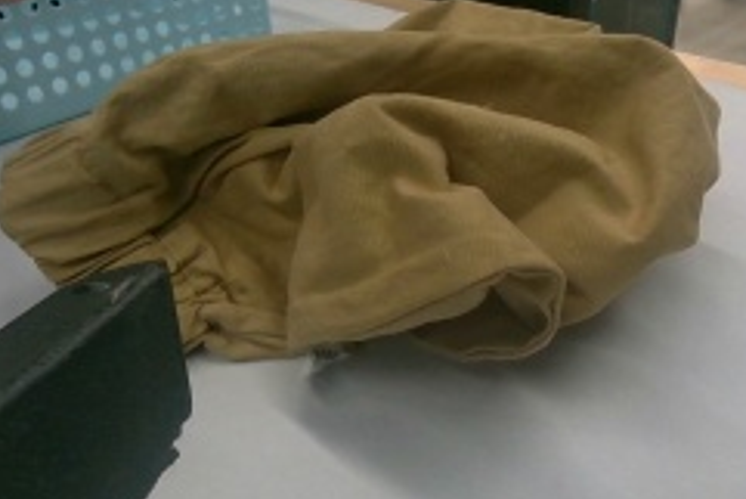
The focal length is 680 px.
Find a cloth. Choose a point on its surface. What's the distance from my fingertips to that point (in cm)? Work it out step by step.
Where the fingertips would meet: pixel (522, 333), depth ~ 11.2 cm
Cloth: pixel (388, 168), depth ~ 18.7 cm
Ahead = object depth - fingertip depth = 18.7 - 11.2 = 7.5 cm
Right of the fingertips ~ -3.1 cm
Down from the fingertips ~ -4.1 cm
Straight-line distance = sqrt(ahead**2 + right**2 + down**2) = sqrt(7.5**2 + (-3.1)**2 + (-4.1)**2) = 9.1 cm
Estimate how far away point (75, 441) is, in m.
0.066
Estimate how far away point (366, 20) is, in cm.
58.0
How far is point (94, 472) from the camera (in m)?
0.069
